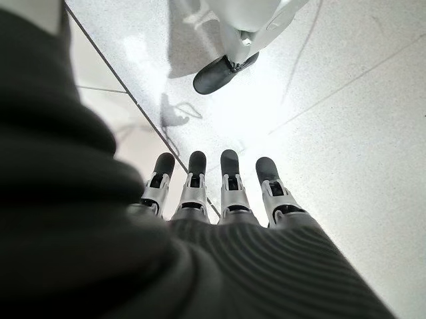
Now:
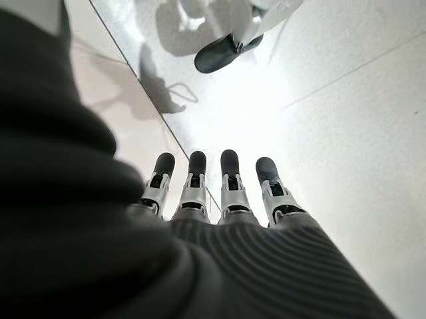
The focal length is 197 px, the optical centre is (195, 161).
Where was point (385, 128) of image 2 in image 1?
[394, 134]
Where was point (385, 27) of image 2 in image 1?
[383, 33]
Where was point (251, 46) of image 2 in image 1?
[248, 64]
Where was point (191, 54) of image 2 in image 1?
[189, 76]
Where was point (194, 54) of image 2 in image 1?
[192, 77]
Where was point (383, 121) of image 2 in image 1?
[392, 128]
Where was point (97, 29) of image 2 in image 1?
[95, 62]
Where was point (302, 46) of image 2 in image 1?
[299, 59]
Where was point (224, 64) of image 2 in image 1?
[223, 83]
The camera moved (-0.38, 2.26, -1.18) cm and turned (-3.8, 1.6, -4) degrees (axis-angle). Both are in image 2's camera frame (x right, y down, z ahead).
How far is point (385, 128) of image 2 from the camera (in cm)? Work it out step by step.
Match in image 1: (394, 134)
Lens distortion: small
With the camera's turn undone = (394, 134) rotated by (3.8, -1.6, 4) degrees = (387, 135)
Parallax in y = 135 - 128 = 7 px, too small to triangulate
Depth ≈ 54.5 cm
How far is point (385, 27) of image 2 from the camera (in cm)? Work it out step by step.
Match in image 1: (383, 33)
Lens distortion: too large to triangulate
Depth ≈ 46.6 cm
